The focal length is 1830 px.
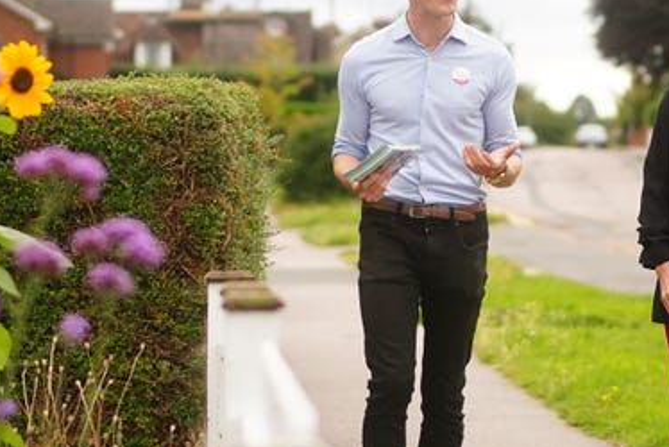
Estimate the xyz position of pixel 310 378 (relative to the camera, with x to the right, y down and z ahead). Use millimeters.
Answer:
(-164, 1048, 12407)

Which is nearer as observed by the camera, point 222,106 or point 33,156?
point 33,156

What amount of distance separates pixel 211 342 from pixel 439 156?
39.4 inches

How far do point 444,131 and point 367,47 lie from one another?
41 centimetres

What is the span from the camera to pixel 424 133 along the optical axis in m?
6.15

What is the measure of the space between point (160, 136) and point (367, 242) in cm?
131

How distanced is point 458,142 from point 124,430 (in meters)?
1.99

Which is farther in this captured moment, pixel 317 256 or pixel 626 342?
pixel 317 256

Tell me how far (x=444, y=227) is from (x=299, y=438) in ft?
12.2

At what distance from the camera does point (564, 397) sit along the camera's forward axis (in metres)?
11.3

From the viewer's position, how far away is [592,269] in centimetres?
2432

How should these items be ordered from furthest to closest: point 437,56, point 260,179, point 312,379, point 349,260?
point 349,260 > point 312,379 > point 260,179 > point 437,56

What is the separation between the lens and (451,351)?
633cm

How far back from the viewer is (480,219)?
625cm

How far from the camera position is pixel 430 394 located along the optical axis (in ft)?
21.0

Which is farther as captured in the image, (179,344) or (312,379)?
(312,379)

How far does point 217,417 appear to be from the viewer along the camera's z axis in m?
5.63

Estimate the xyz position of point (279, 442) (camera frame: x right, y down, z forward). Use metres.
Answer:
(-0.07, 0.29, 2.44)

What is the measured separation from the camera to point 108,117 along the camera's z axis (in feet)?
23.5

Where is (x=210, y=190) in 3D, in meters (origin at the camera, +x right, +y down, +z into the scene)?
(-0.49, -0.13, 7.19)

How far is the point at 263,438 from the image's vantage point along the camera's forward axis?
2.63 m

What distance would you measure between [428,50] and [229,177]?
4.22ft

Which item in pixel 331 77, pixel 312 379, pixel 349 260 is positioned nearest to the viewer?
pixel 312 379
